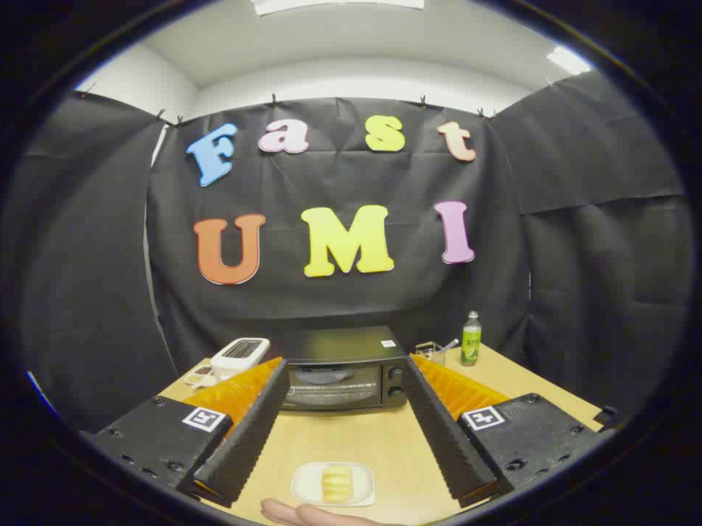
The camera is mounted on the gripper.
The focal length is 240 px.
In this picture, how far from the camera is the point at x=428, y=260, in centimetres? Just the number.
93.1

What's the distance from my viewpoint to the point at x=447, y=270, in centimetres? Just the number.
92.3

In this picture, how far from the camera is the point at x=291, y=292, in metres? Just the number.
0.874

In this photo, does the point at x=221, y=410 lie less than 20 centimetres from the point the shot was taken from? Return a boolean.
True

